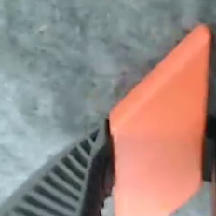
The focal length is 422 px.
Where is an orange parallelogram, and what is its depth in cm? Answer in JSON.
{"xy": [161, 130], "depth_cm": 10.7}
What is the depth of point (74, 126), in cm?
11.8
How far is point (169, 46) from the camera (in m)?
0.109
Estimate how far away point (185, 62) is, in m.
0.100
